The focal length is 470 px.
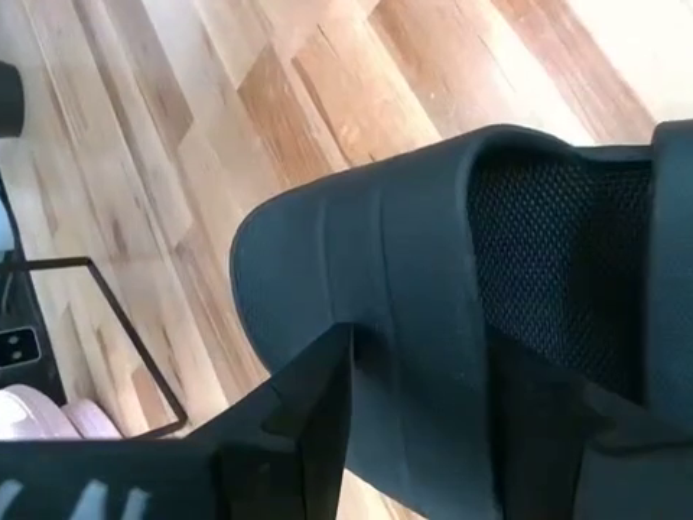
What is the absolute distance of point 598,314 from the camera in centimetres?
12.3

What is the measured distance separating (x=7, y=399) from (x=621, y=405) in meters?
0.517

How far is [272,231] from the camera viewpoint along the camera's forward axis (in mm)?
143

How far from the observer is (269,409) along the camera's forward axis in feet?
0.216

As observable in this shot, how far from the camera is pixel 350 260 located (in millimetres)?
113

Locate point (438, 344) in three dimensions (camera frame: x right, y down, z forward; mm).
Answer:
(19, 17, 95)

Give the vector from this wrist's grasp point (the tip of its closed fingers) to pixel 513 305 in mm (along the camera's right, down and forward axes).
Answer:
(30, -7, 20)

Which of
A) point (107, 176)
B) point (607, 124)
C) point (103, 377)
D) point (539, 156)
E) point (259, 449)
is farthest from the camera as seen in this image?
point (103, 377)

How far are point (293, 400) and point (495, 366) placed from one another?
0.130ft

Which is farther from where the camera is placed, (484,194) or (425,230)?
(484,194)

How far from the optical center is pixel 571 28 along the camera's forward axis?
151 millimetres

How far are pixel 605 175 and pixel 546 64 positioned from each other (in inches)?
2.42

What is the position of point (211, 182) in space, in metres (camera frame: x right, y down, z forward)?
(-0.086, -0.049, 0.305)

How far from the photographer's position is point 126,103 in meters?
0.380

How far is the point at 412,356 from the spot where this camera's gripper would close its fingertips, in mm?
8

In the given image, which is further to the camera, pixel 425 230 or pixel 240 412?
pixel 425 230

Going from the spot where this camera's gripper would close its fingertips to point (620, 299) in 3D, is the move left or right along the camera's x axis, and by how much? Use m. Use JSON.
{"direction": "right", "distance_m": 0.056}

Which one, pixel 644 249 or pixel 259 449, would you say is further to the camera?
pixel 644 249

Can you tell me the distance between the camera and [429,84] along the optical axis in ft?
0.625

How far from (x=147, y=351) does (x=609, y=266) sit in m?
0.361

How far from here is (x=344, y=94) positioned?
0.731 feet

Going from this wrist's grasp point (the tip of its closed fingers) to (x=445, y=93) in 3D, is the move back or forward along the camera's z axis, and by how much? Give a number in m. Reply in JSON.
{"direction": "forward", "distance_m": 0.077}

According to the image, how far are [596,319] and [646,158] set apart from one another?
4.4 centimetres

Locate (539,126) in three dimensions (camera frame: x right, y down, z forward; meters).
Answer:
(0.068, -0.047, 0.161)

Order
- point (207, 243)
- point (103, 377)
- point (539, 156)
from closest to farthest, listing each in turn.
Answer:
1. point (539, 156)
2. point (207, 243)
3. point (103, 377)

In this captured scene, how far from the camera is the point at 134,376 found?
0.412 m

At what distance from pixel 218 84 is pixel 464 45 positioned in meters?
0.169
